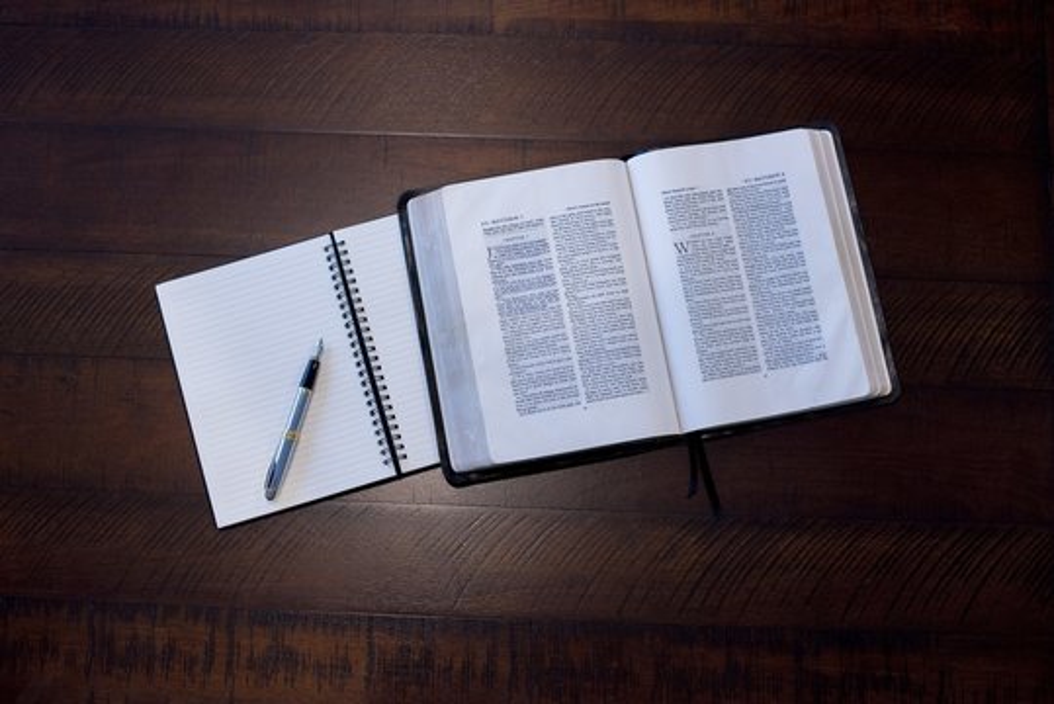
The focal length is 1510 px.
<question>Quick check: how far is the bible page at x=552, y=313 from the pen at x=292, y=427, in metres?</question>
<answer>0.24 meters</answer>
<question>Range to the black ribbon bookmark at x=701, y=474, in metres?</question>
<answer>1.27 meters</answer>
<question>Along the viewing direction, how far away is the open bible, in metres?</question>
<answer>1.23 meters</answer>
